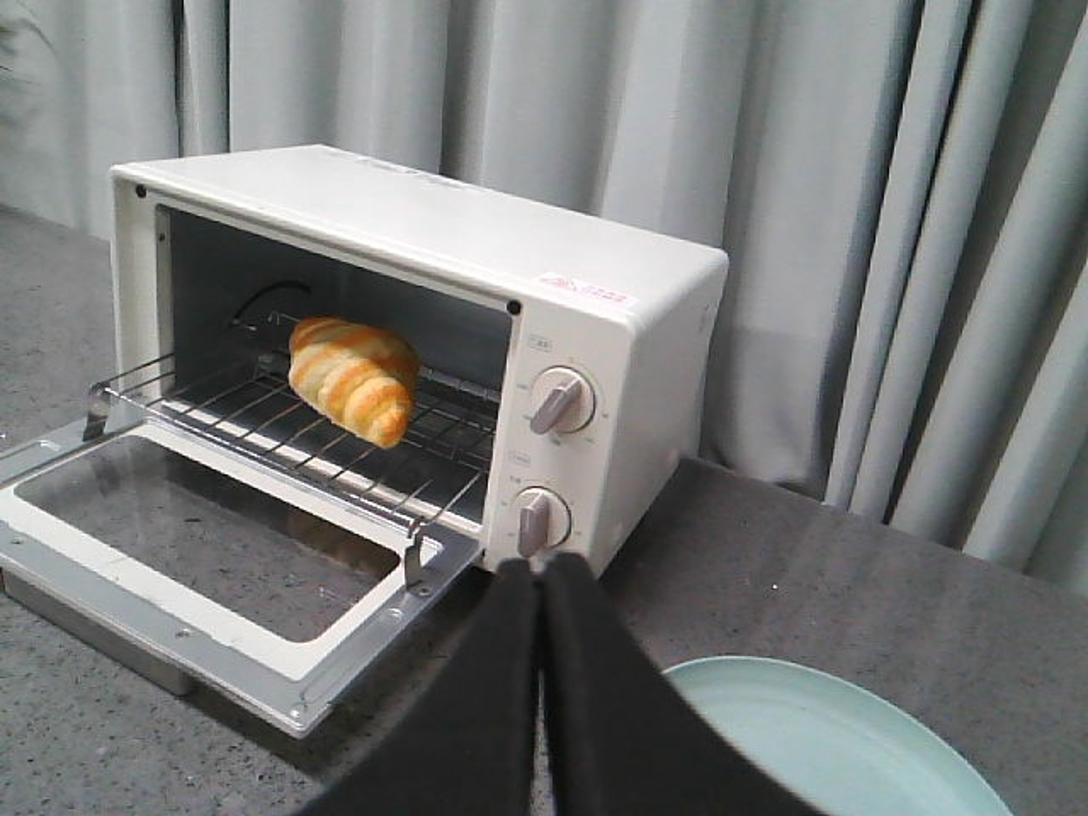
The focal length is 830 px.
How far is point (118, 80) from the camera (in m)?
0.92
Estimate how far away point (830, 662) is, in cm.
52.8
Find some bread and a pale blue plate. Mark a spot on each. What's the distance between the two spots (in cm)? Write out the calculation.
Bread: pixel (352, 369), depth ~ 53.0 cm
Pale blue plate: pixel (840, 747), depth ~ 45.3 cm
Offset in the image plane ~ 34.9 cm
Depth offset = 53.0 - 45.3 = 7.7 cm
Distance = sqrt(offset in the image plane**2 + depth offset**2) = sqrt(34.9**2 + 7.7**2) = 35.7 cm
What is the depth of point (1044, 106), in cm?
58.9
